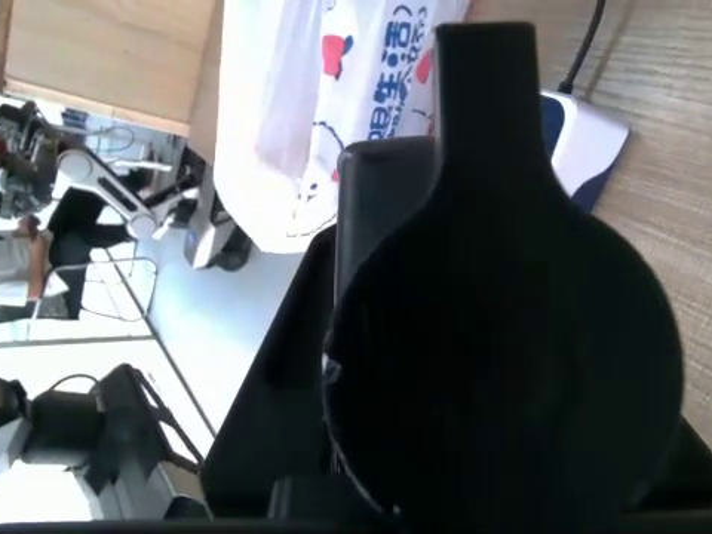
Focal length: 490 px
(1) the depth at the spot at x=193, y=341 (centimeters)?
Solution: Maybe 253.0 centimeters.
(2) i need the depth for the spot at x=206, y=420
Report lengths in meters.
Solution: Close to 2.355 meters.
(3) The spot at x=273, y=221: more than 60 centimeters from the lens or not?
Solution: No
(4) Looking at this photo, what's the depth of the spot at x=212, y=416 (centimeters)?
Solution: It's 230.4 centimeters away.
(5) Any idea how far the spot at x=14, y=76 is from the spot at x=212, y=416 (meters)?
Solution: About 1.900 meters.
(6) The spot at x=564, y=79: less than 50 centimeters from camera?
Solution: Yes
